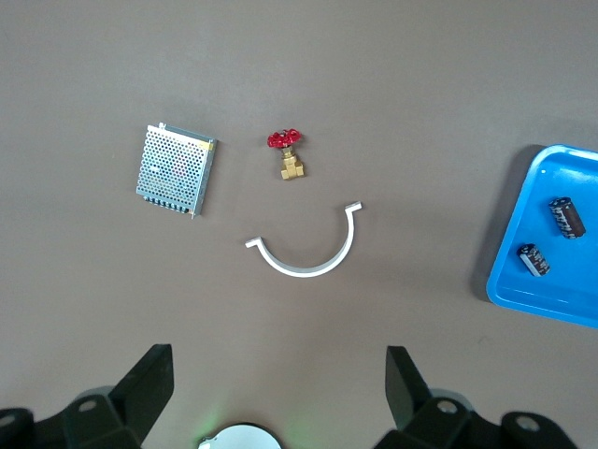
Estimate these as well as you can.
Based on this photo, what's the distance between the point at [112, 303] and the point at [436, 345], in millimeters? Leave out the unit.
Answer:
593
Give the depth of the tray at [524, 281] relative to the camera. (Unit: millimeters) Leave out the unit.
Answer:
603
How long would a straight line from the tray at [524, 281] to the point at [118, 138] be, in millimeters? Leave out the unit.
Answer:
718
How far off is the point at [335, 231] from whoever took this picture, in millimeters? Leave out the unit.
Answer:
606
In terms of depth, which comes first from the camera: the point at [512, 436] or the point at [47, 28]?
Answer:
point at [512, 436]
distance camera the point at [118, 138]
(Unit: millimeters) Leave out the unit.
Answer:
595
